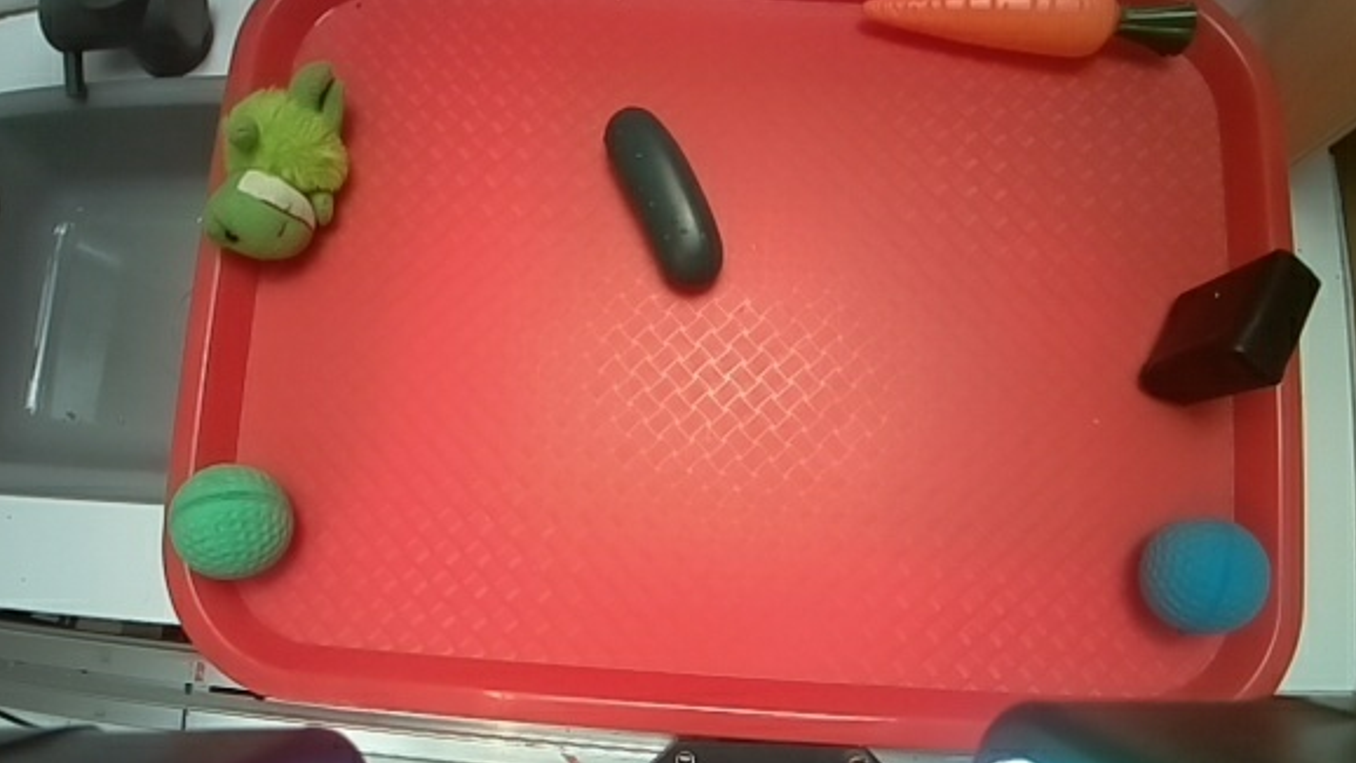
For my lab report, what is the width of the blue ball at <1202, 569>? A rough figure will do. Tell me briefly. Around 0.04 m across.
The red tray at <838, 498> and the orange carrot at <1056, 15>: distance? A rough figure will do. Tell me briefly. ~0.21 m
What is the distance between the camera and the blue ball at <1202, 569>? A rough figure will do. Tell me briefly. 0.25 m, roughly.
